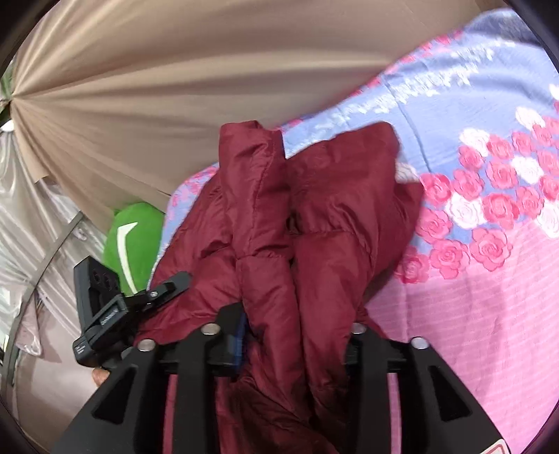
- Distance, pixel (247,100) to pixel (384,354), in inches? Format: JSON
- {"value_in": 17.3}
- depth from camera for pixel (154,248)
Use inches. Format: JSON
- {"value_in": 25.3}
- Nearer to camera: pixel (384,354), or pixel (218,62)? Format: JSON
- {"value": "pixel (384,354)"}
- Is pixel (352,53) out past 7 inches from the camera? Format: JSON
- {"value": true}
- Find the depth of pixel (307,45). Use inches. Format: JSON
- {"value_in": 10.5}
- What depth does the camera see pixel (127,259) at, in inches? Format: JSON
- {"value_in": 23.7}
